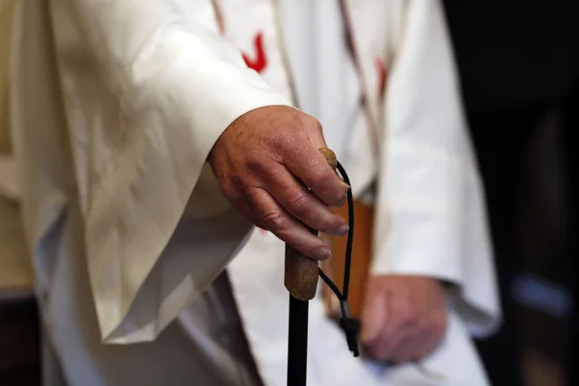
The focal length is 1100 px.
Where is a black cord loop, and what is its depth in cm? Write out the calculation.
Location: (343, 295)
Edges: (339, 162), (354, 355)
Size in pixels = √((354 - 339)² + (355 - 162)²) = 194 px
Physical size ≈ 15.6 cm
Distance = focal length · physical size / size in pixels = 1100 · 15.6 / 194 = 88.5 cm
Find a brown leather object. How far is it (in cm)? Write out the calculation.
Location: (356, 261)
Edges: (338, 316), (361, 202)
Size in pixels = √((361 - 338)² + (316 - 202)²) = 116 px
Physical size ≈ 13.3 cm
Distance = focal length · physical size / size in pixels = 1100 · 13.3 / 116 = 126.1 cm
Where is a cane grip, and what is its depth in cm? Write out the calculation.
Location: (303, 263)
Edges: (295, 296), (328, 150)
Size in pixels = √((328 - 295)² + (296 - 150)²) = 150 px
Physical size ≈ 11.5 cm
Distance = focal length · physical size / size in pixels = 1100 · 11.5 / 150 = 84.3 cm
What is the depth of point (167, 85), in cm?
94.0
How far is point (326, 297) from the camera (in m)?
1.189
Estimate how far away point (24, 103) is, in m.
1.186
